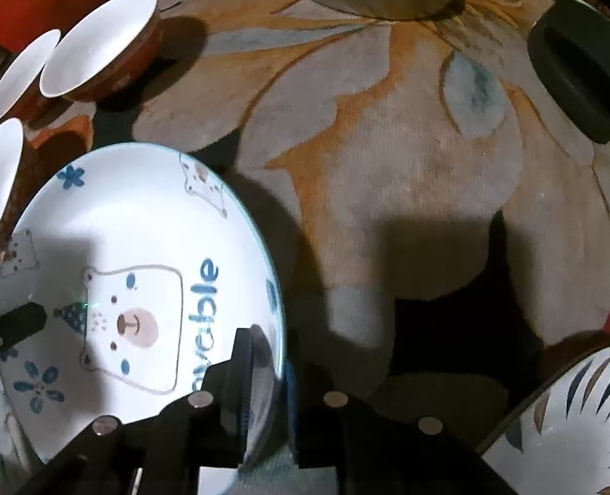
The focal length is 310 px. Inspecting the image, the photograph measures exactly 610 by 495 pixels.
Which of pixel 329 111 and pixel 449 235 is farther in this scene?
pixel 329 111

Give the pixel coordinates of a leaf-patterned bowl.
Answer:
(578,449)

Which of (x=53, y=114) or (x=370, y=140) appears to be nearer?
(x=370, y=140)

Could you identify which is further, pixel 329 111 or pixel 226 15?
pixel 226 15

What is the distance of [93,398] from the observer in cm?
13.1

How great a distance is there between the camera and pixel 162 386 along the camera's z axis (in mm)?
132

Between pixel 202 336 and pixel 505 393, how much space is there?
155 millimetres

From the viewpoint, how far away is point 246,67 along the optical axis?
0.569ft

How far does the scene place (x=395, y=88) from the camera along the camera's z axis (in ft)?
0.52

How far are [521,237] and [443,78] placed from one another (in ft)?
0.34

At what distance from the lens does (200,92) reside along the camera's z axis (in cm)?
17.3

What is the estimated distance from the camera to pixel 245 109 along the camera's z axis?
0.17 m

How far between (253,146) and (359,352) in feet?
0.38

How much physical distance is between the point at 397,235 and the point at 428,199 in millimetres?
26

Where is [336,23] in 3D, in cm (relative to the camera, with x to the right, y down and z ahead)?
(2.8, -15.8, 17.6)

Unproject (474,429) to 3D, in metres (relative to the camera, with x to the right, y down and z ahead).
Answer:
(0.088, 0.086, 0.117)

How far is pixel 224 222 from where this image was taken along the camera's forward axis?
132 millimetres

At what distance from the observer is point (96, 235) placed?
0.15 meters
